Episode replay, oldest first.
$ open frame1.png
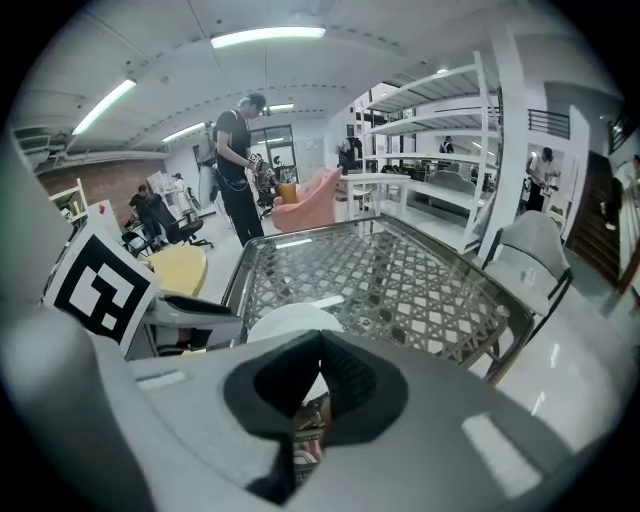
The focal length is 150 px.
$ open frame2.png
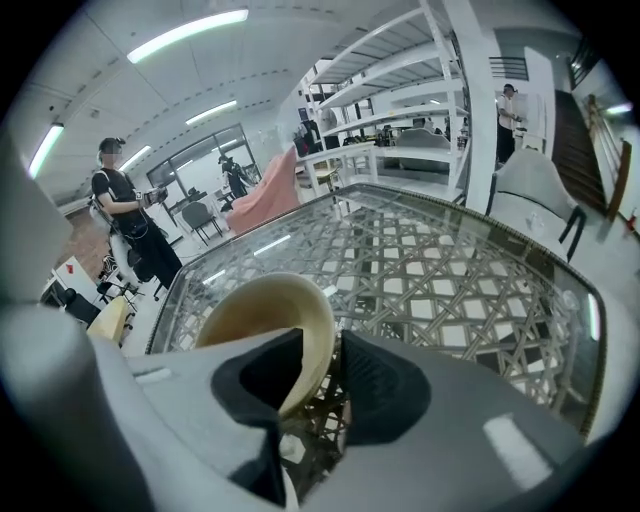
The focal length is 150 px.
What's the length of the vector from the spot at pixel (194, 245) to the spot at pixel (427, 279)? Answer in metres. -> about 4.0 meters
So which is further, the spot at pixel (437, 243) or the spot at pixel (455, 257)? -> the spot at pixel (437, 243)
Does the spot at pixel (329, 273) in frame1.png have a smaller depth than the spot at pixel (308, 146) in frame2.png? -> yes
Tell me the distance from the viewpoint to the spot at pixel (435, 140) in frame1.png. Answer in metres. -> about 5.4 meters
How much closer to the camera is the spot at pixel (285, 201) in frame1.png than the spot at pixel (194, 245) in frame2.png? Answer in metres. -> 1.2 meters
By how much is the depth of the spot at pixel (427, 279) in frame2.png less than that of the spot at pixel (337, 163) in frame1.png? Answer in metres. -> 4.9 meters
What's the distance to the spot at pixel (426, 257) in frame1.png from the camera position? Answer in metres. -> about 0.4 meters
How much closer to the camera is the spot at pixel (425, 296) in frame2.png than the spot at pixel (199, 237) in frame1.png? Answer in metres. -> 2.6 meters
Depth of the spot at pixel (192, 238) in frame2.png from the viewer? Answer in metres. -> about 2.4 meters
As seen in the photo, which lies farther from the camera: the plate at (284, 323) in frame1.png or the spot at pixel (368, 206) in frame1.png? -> the spot at pixel (368, 206) in frame1.png
